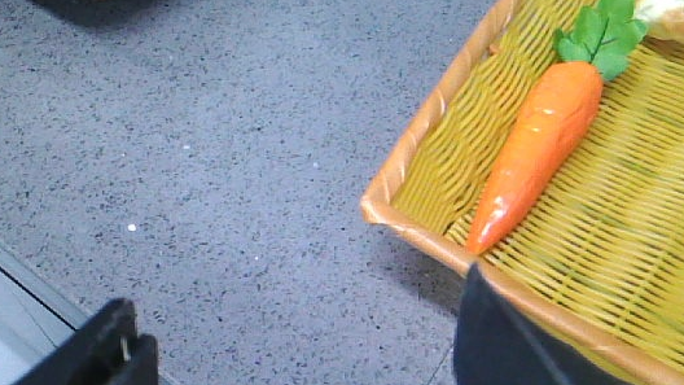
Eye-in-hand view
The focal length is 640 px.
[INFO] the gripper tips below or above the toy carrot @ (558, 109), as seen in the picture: below
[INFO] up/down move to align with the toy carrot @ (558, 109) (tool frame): 26 mm down
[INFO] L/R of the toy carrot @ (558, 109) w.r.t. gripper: right
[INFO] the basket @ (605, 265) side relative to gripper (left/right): right
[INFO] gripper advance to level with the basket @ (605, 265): 204 mm
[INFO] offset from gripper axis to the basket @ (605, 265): 163 mm right; 98 mm down
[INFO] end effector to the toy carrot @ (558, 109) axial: 250 mm
